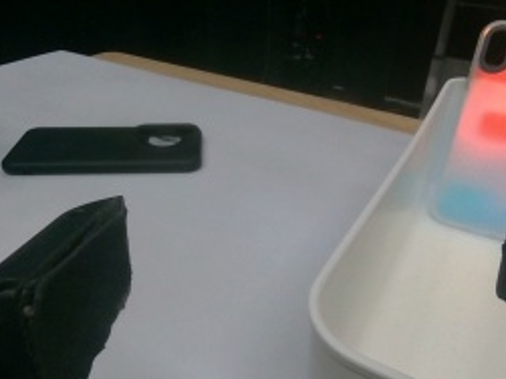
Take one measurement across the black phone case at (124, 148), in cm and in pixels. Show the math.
Physical size ≈ 16.3 cm
Endpoints: (8, 151), (200, 147)
Size in pixels = sqrt((200 - 8)^2 + (151 - 147)^2) = 192 px
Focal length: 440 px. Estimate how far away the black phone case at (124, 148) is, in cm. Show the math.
Distance from the camera = focal length * physical size / size in pixels = 440 * 16.3 / 192 = 37.4 cm
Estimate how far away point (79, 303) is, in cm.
7.4
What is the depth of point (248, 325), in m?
0.238
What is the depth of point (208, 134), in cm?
44.0
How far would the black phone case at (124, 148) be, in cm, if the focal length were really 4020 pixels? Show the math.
Distance from the camera = focal length * physical size / size in pixels = 4020 * 16.3 / 192 = 341.3 cm
